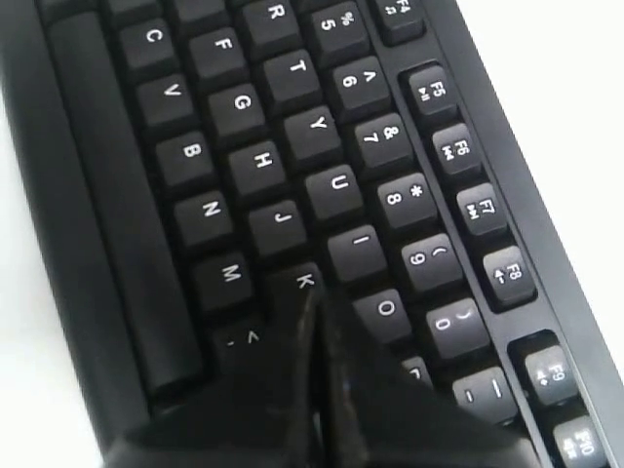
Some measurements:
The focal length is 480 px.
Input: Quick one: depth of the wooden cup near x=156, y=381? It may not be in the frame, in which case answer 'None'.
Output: None
Input: Locate the long space bar with one point. It may not be in the frame, in which case answer 'None'.
Output: x=107, y=195
